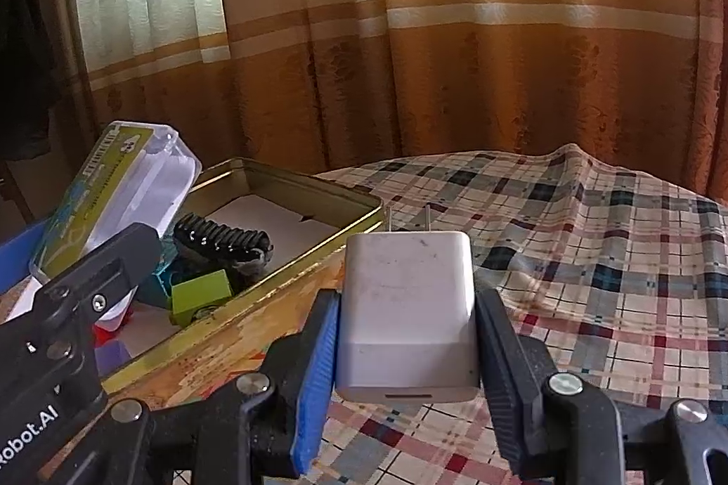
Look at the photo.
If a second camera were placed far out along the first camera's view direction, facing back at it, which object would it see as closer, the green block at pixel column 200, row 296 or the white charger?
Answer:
The green block.
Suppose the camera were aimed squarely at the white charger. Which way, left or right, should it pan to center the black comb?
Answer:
Left.
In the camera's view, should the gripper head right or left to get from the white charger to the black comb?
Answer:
Left.
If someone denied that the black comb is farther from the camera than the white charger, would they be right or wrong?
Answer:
Wrong.
